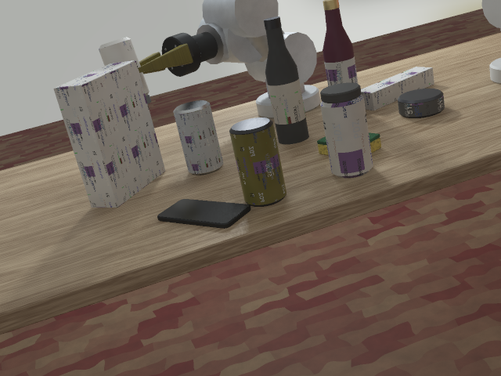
I need to know if the box seen at (111,132) is closer than 0.46 m to the camera. Nope.
How much deeper does the can seen at (198,137) sit in the image than the surface at (246,207)? Round it. 0.17 m.
Looking at this photo, is the surface at (214,150) or the phone seen at (204,213) farther from where the picture was taken? The surface at (214,150).
The can seen at (198,137) and the box seen at (111,132): distance? Round it. 0.15 m.
What is the Euclidean distance between the surface at (246,207) and the surface at (126,95)? Round it. 0.32 m.
From this vantage point, how far off is the surface at (73,345)? Round it. 2.10 m.
Which of the two, the surface at (322,84) or the surface at (307,170), is further from the camera? The surface at (322,84).
Please tell me the depth of the surface at (126,95) as seen from the camera. Round it. 1.11 m.
